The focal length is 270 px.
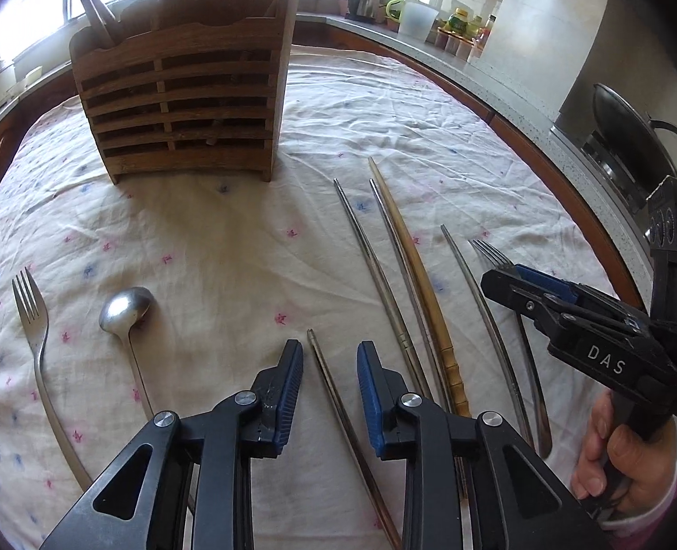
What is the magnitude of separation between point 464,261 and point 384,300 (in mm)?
74

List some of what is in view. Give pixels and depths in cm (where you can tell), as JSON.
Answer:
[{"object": "wrinkled white cloth", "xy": [384, 122], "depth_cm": 27.1}, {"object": "spoon", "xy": [126, 309], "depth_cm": 11.0}, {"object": "slatted wooden utensil holder", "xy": [177, 100], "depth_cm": 11.9}, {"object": "dark chopstick", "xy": [341, 414], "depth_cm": 11.3}, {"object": "bamboo chopstick", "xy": [415, 290], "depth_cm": 15.8}, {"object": "fork", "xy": [31, 308]}]

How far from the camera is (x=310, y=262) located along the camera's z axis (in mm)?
153

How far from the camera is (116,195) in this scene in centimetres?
15.0

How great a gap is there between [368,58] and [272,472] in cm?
61.5

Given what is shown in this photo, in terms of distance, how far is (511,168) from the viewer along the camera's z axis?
291mm

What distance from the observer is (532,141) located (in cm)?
34.7

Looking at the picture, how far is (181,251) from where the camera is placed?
0.140 m

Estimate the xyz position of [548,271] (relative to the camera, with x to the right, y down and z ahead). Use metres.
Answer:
(0.198, -0.004, 0.201)

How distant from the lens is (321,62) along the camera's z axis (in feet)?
1.201

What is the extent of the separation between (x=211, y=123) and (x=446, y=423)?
0.641 ft

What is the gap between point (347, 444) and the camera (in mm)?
106

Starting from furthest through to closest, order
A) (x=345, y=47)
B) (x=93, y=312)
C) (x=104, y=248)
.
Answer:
1. (x=345, y=47)
2. (x=104, y=248)
3. (x=93, y=312)

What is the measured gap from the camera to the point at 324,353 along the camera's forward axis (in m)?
0.127

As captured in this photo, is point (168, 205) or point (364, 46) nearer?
point (168, 205)

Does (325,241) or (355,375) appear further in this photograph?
(325,241)

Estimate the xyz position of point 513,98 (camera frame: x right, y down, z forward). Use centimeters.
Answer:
(43.5, -43.3, 46.0)

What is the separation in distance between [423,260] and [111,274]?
0.197m
